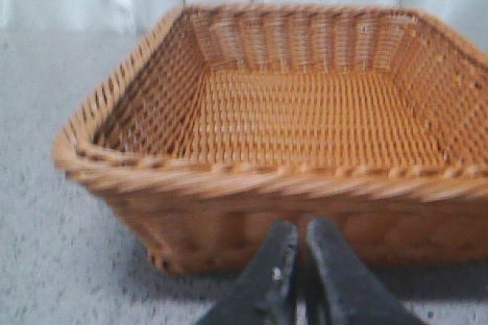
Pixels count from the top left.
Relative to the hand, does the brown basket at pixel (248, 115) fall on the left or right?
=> left
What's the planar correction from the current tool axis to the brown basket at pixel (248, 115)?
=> left 3.6 centimeters, then down 5.0 centimeters
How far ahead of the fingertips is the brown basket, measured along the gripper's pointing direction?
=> 27.3 centimeters
